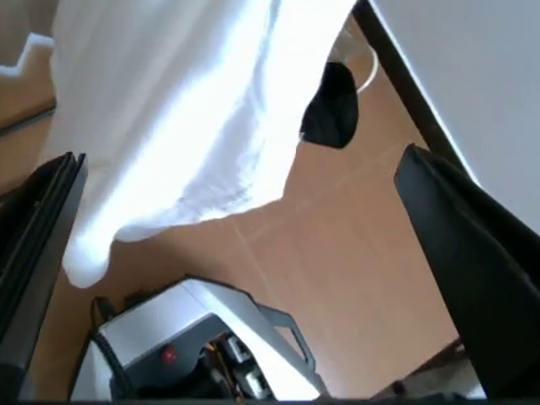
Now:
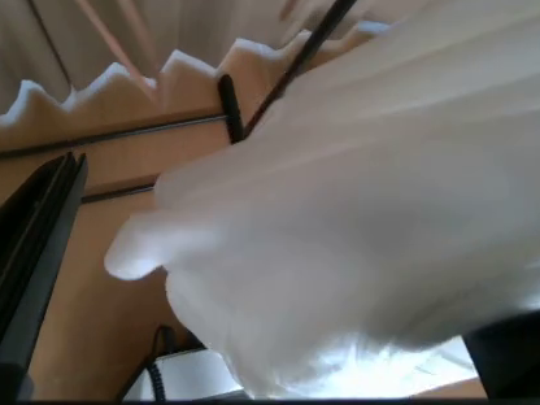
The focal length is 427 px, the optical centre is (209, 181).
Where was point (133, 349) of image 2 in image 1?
[73, 330]
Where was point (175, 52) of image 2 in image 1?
[31, 35]
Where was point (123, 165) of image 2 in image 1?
[12, 161]
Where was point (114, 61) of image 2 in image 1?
out of view
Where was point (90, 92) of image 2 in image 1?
out of view
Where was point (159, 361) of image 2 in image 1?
[102, 329]
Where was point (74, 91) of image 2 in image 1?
out of view
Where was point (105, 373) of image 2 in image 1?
[56, 363]
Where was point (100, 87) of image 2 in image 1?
out of view
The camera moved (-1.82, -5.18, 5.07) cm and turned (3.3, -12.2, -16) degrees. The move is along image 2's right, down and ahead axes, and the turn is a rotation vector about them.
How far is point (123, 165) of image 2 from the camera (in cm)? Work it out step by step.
In image 1: (12, 161)
Lens distortion: small
Corrected for the turn = (12, 161) rotated by (-3.3, 12.2, 16) degrees = (122, 148)
Shift in y = 148 - 165 = -17 px
Pixels from centre = 148 - 181 = -33 px
Depth = (focal length * move down - pixels from centre * move ahead) / shift = (427 * (-5.18) - (-33) * 5.07) / (-17) = (-2211.86 - (-167.31)) / (-17) = -2044.55 / (-17) = 120.3 cm
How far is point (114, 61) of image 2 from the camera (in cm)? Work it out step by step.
In image 1: out of view, so can't triangulate
Depth by eye: about 120.0 cm
